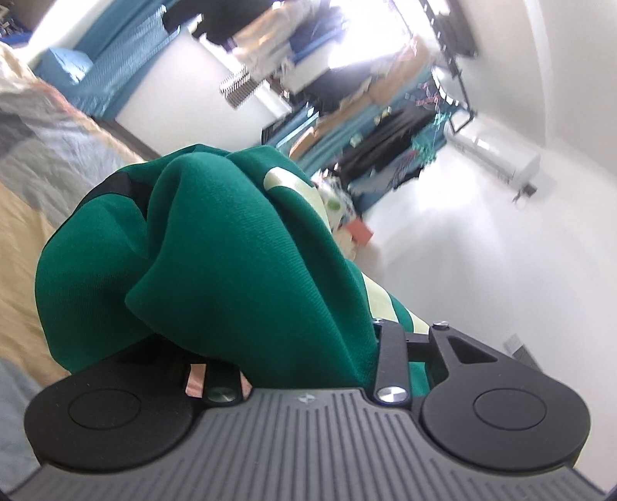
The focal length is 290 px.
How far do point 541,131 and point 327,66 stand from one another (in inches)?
70.98

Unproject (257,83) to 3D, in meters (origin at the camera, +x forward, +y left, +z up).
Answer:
(1.515, 0.300, 0.976)

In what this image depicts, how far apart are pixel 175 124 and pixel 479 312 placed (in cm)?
256.6

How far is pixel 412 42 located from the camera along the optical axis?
126.5 cm

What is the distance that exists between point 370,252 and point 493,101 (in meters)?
1.748

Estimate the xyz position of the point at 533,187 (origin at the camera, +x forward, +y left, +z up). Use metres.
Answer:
(1.690, -1.713, 0.455)

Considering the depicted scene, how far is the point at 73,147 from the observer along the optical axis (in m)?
0.442

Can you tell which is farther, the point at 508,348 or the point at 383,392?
the point at 508,348

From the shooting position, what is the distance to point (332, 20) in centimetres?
119.7

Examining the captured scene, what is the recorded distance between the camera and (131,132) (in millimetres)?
1837

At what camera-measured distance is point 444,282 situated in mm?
1833

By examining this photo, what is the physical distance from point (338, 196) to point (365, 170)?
256mm

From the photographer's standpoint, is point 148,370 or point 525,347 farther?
point 525,347

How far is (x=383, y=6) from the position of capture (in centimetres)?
120.1

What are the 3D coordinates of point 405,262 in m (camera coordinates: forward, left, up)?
(2.106, -0.727, -0.115)

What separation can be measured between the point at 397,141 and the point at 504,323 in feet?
4.308

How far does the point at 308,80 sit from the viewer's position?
1.108 meters

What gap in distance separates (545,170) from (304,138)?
1.899m

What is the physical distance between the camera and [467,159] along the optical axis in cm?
221.5

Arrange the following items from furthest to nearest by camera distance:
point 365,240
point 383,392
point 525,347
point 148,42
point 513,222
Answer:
1. point 365,240
2. point 513,222
3. point 525,347
4. point 148,42
5. point 383,392

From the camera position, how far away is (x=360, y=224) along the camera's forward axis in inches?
83.81

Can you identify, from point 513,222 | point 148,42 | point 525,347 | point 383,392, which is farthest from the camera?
point 513,222

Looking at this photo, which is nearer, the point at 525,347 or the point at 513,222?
the point at 525,347
